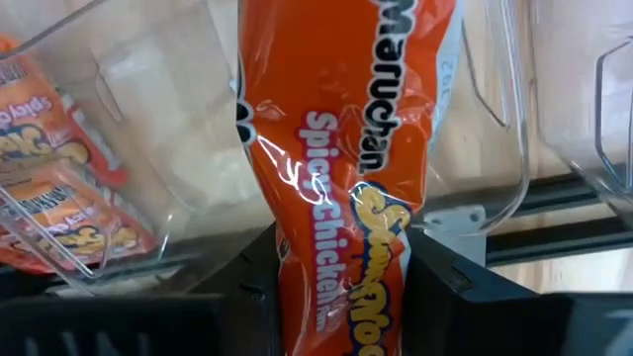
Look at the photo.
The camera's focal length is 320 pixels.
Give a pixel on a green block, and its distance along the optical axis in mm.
not in the image
Camera distance of the red-orange Maruchan packet at (x=341, y=148) (mm)? Number only.
60
Does the gap between the lens and the spot at pixel (x=491, y=128) exceed 540 millimeters? Answer yes or no.
no
